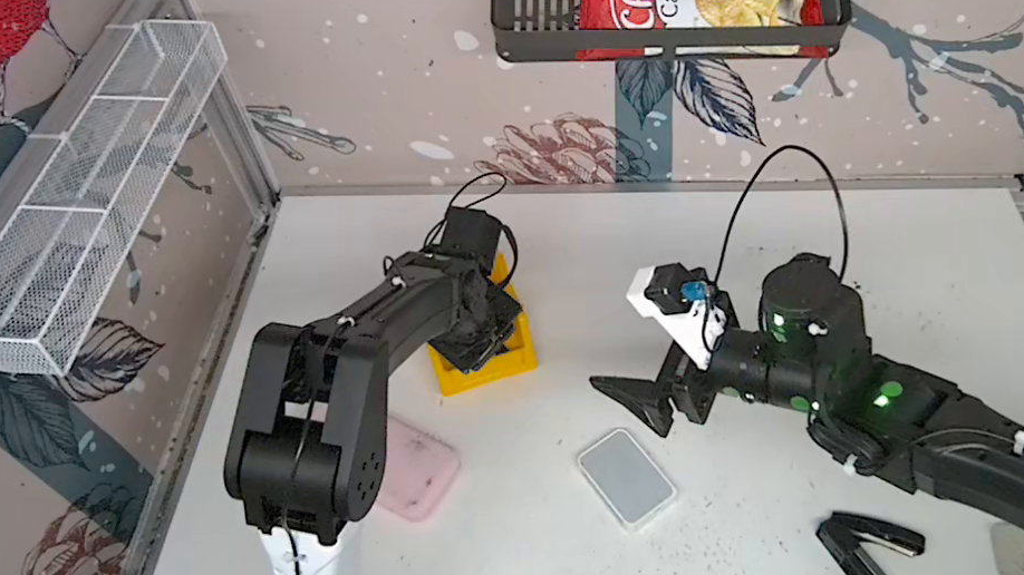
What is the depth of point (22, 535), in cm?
78.8
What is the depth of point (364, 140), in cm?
122.2
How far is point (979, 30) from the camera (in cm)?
108.1
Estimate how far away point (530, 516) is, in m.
0.92
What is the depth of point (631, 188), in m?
1.27
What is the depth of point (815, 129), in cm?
120.5
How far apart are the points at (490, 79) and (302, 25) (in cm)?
25.3
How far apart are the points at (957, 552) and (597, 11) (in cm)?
71.1
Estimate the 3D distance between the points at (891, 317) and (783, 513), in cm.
32.5
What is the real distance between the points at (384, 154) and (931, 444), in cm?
92.3
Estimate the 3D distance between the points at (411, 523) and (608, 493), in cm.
22.0
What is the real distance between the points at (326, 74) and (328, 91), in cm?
3.3
